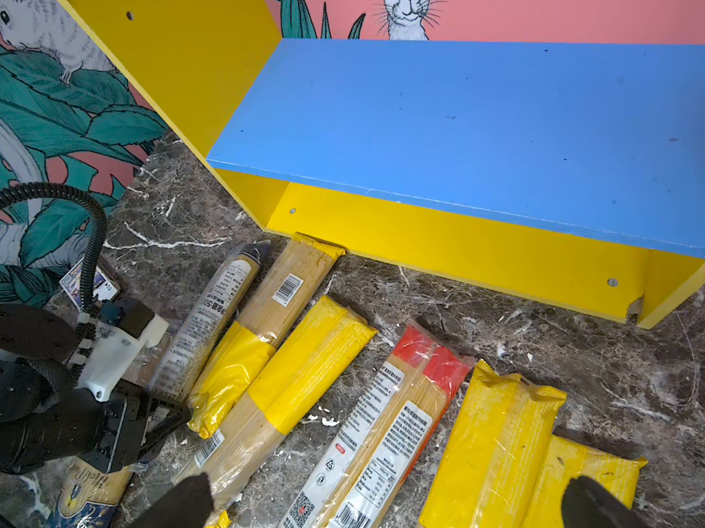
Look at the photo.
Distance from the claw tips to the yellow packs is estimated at 26.8 cm.
